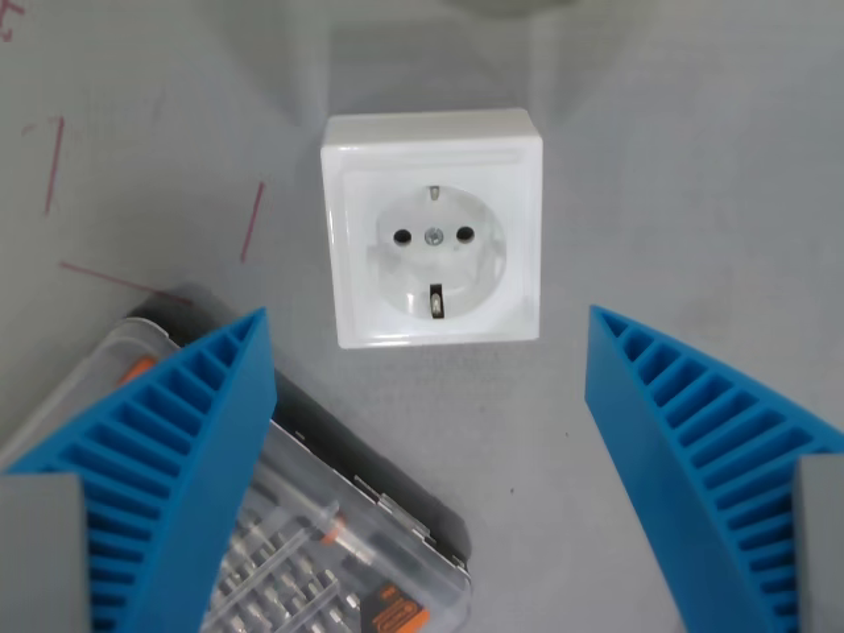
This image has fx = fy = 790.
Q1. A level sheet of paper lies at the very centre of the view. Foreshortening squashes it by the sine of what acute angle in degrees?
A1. 66

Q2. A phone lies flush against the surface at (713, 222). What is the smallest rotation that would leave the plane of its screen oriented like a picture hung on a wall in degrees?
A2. 90

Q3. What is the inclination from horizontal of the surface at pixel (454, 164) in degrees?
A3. 9

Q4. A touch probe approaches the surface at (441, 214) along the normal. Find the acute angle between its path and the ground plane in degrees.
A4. 53

